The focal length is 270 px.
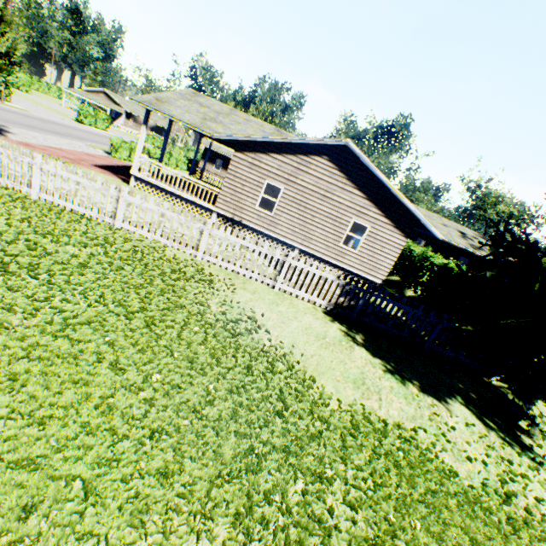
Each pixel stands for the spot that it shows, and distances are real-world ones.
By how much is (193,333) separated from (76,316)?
1.68 metres

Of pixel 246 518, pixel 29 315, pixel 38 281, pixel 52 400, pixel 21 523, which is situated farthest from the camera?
pixel 38 281

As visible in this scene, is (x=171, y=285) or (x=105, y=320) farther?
(x=171, y=285)

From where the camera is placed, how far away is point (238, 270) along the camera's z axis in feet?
26.1

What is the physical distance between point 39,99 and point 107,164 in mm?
49263

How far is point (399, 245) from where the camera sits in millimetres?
14586

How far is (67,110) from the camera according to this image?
175 ft

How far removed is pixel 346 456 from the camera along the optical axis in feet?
11.9

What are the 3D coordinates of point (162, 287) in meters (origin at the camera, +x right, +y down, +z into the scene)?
(-2.26, 0.31, 5.59)

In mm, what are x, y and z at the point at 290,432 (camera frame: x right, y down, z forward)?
(235, 2147, 3664)

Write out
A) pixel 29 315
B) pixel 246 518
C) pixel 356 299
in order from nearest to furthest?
pixel 246 518 → pixel 29 315 → pixel 356 299

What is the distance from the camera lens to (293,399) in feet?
13.7

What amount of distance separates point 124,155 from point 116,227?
22.8 metres

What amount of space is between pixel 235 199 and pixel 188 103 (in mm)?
6535

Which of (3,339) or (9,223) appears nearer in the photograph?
(3,339)

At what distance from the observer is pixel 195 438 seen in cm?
303

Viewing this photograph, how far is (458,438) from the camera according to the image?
5.07 metres

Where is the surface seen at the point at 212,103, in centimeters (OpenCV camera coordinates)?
(-390, -1082, 1744)

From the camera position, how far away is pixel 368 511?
10.00 feet

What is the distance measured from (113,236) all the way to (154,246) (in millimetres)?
990

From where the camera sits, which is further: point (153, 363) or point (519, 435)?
point (519, 435)

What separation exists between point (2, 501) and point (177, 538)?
4.33 feet

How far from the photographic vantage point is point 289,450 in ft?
11.1
